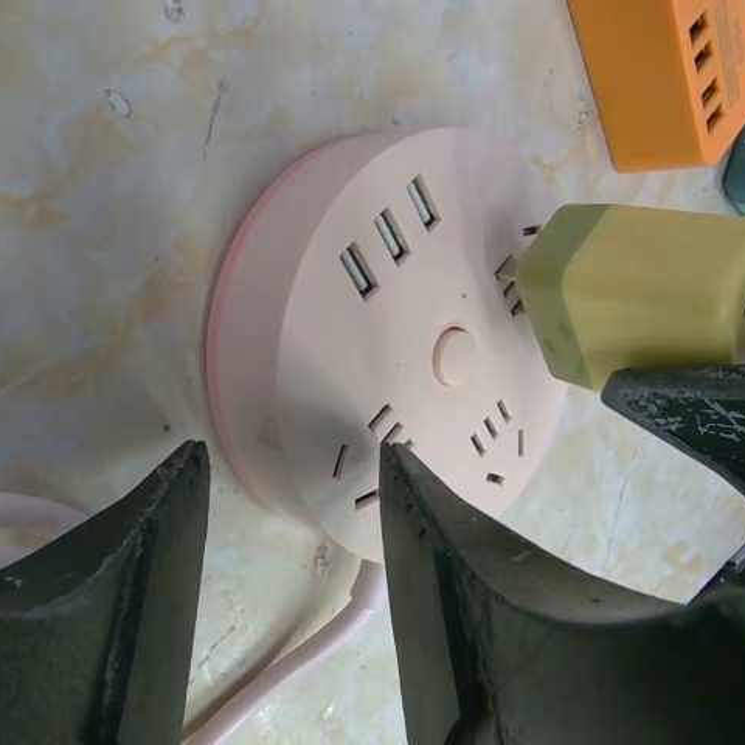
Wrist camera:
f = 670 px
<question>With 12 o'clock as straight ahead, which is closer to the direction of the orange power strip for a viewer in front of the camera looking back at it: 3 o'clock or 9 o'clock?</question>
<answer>9 o'clock</answer>
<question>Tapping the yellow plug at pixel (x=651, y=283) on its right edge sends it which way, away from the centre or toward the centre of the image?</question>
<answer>toward the centre</answer>
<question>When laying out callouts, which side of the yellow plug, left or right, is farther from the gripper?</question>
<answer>right</answer>
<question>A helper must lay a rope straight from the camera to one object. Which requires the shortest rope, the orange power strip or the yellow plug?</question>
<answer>the yellow plug</answer>
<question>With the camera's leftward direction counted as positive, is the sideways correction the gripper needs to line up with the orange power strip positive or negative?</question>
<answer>negative</answer>
